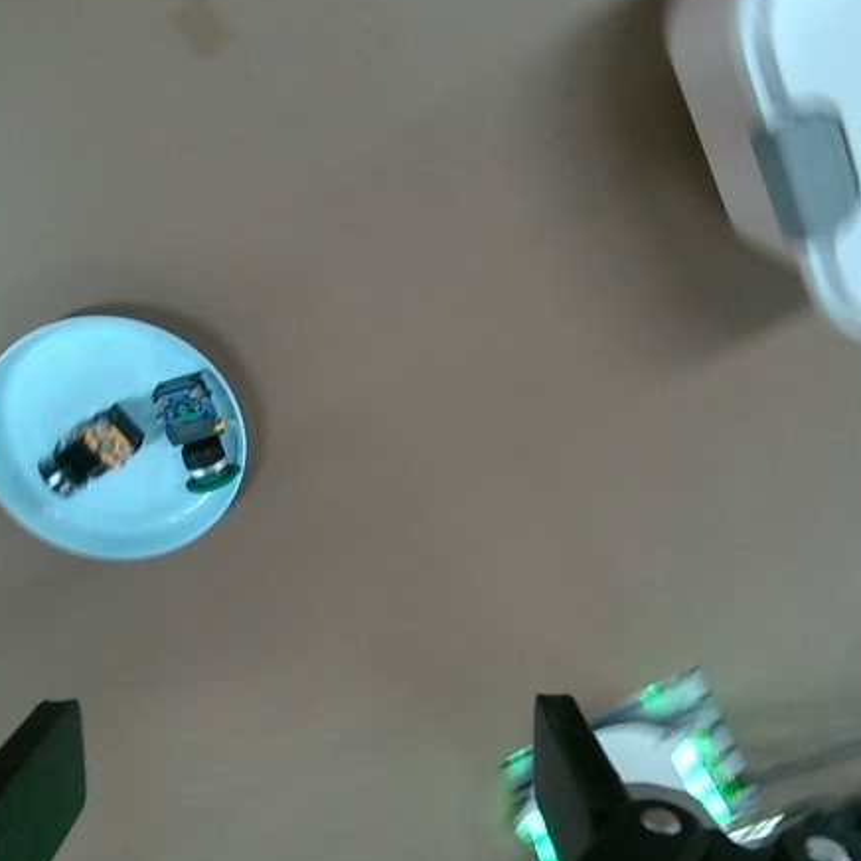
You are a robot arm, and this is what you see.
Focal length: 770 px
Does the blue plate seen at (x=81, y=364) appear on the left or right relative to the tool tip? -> With the gripper as reference, the blue plate seen at (x=81, y=364) sits to the left.
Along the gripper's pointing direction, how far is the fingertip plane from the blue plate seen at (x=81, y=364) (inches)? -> Only counting the approach direction, the blue plate seen at (x=81, y=364) is forward of the fingertip plane by 14.6 inches.
